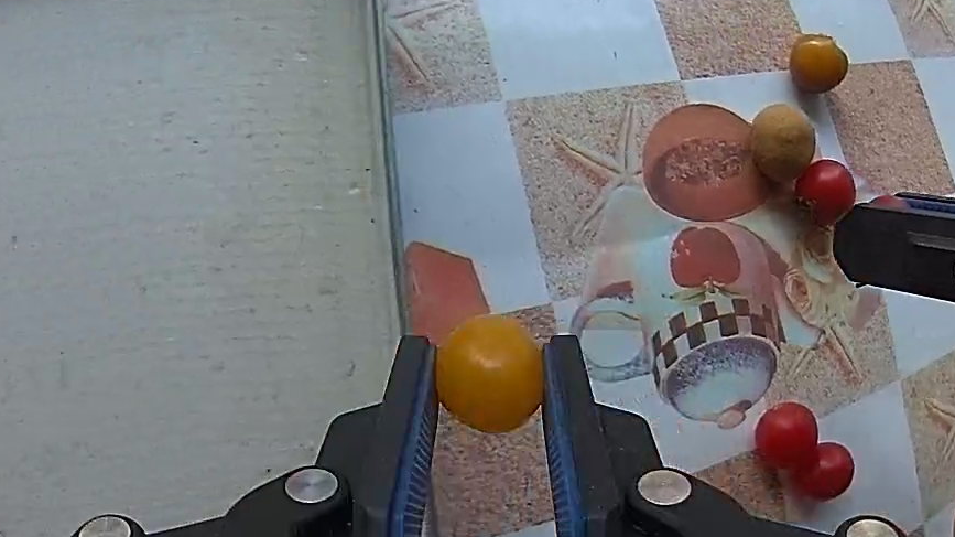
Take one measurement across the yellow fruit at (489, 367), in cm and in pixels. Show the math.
Real size ~ 2.0 cm
Endpoints: (489, 315), (489, 431)
Size in the image = 431 - 315 = 116 px
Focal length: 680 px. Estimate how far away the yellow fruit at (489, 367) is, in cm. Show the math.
Distance from the camera = focal length * real size / size in the image = 680 * 2.0 / 116 = 11.7 cm
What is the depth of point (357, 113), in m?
0.20
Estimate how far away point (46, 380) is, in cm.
15.2
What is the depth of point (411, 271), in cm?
19.0
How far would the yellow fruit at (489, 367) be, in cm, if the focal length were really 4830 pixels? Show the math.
Distance from the camera = focal length * real size / size in the image = 4830 * 2.0 / 116 = 83.3 cm
